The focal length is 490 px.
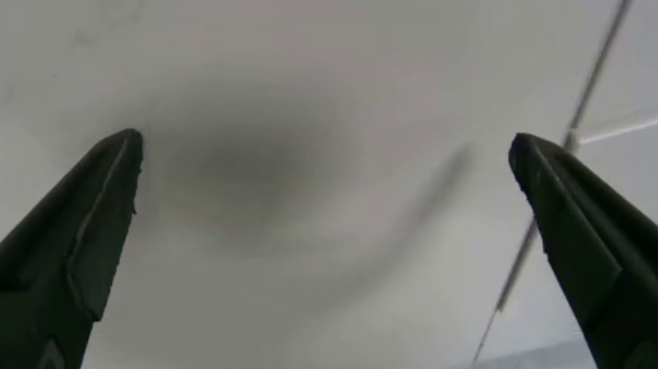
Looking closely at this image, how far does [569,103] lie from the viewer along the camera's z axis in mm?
158

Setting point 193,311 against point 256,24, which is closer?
point 256,24

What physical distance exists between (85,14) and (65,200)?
38 mm

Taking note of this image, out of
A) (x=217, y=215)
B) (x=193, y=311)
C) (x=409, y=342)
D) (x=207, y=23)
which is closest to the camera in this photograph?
(x=207, y=23)

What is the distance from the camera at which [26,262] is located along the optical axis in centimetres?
8.2

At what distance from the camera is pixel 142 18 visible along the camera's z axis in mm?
96

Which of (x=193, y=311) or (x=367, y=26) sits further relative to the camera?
(x=193, y=311)

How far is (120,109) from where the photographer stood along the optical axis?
0.115 metres

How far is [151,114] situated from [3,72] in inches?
1.29

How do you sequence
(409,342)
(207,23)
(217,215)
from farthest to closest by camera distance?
(409,342) → (217,215) → (207,23)

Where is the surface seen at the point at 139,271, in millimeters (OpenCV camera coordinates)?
(-73, 33, 185)

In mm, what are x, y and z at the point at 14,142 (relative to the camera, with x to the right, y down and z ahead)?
(-78, -10, 115)

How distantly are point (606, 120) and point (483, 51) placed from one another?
0.231 ft

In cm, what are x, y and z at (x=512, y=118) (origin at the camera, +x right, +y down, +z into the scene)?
(5.7, -2.1, 15.6)

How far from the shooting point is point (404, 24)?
11.4 cm

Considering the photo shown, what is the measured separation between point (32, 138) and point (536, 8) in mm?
127

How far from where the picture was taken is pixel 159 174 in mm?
139

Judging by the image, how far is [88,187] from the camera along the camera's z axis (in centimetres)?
10.0

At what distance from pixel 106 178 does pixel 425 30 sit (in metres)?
0.081

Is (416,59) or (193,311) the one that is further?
(193,311)

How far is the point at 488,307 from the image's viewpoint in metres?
0.330

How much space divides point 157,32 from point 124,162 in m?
0.035

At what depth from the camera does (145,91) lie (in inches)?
4.41
